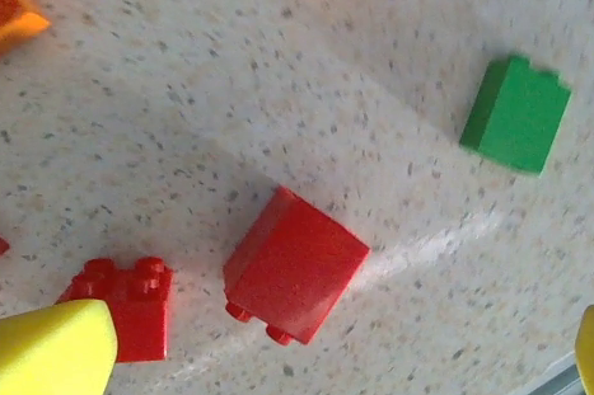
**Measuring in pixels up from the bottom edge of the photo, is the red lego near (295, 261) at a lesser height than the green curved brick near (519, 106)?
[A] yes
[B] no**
A

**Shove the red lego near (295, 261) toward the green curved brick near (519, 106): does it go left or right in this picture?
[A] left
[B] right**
B

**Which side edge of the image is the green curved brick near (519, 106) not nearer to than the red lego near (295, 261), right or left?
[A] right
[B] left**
B

